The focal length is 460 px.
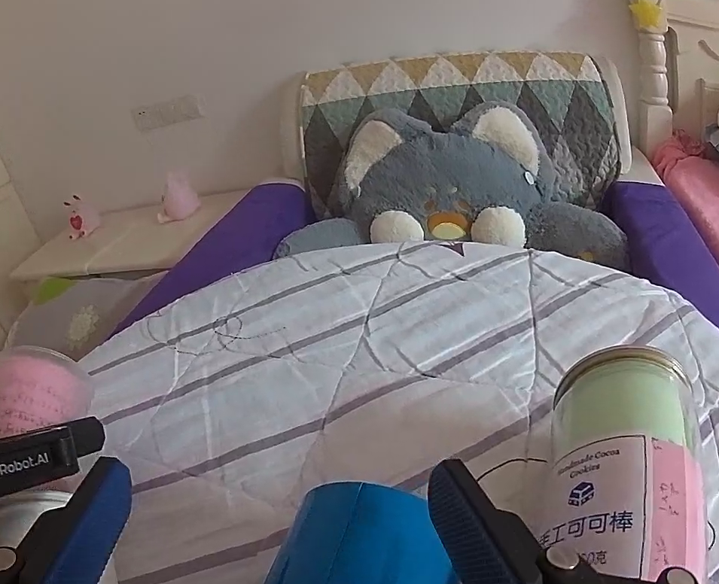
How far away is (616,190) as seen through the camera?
0.760m

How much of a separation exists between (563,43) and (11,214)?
2.085 m

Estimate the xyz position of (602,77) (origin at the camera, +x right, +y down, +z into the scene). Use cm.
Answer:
(52.1, -45.2, 79.9)

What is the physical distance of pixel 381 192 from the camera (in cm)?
84.8

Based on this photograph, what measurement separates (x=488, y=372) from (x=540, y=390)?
3.2 centimetres

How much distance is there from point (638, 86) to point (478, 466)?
1.077m

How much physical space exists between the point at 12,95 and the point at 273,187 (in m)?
1.274

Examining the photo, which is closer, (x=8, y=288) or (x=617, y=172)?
(x=617, y=172)

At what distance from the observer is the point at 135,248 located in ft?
3.852

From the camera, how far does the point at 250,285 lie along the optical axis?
1.239 ft

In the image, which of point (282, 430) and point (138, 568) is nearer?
point (138, 568)

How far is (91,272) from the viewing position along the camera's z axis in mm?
1171

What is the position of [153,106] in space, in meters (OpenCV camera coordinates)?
(-0.602, -0.589, 1.246)

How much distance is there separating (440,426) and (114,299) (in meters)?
0.977

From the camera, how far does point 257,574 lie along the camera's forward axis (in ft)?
0.564

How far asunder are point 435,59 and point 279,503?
3.219 ft

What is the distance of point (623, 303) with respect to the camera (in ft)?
0.922

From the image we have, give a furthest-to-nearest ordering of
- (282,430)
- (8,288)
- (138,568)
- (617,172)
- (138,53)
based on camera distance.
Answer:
1. (8,288)
2. (138,53)
3. (617,172)
4. (282,430)
5. (138,568)

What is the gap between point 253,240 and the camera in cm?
83.1

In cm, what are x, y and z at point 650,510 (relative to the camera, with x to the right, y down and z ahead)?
(9.0, 5.9, 10.7)

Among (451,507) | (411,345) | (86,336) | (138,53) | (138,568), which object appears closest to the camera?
(451,507)

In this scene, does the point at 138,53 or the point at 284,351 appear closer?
the point at 284,351

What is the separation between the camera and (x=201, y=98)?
1.200 m
